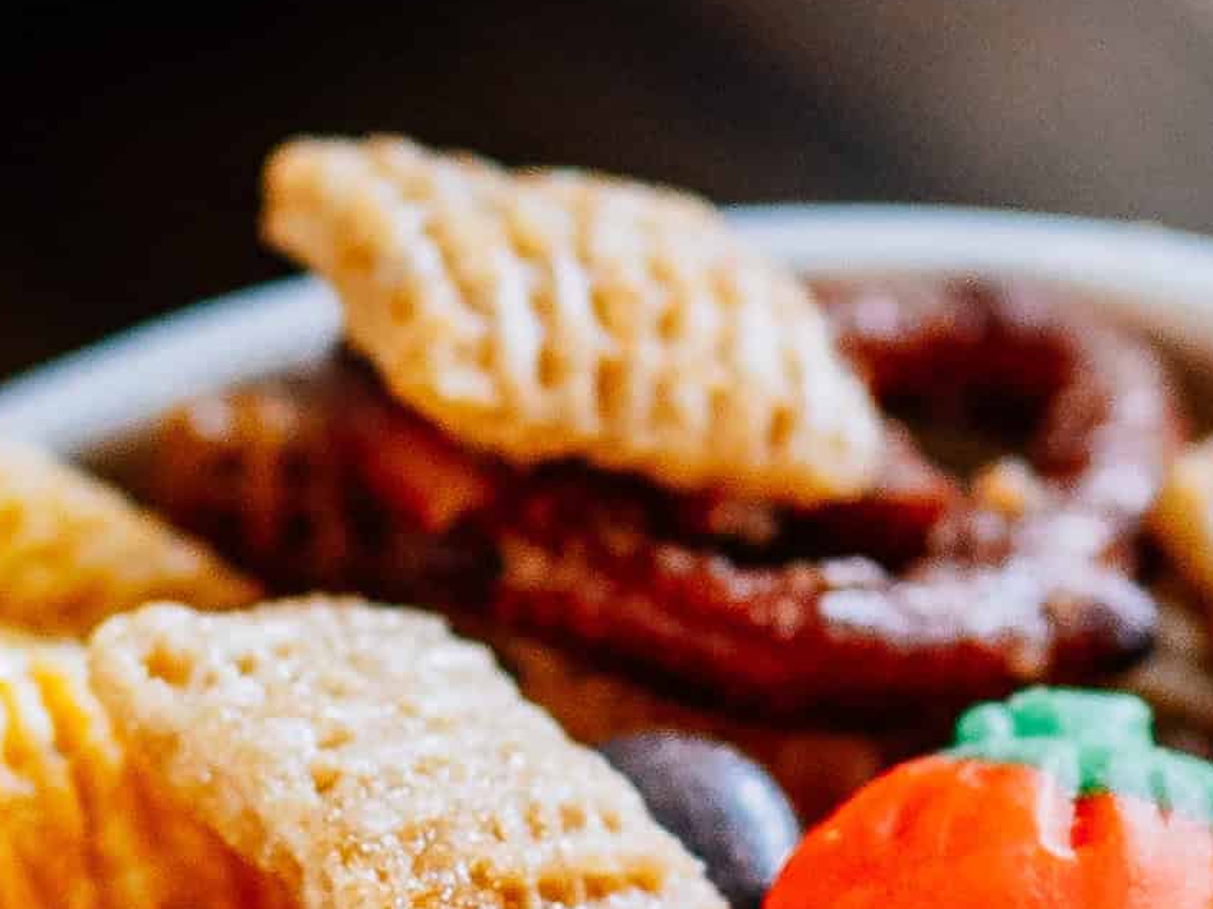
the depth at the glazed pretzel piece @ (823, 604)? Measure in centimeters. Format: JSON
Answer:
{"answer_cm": 34.0}
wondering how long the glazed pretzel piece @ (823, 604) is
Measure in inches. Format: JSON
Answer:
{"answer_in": 1.7}
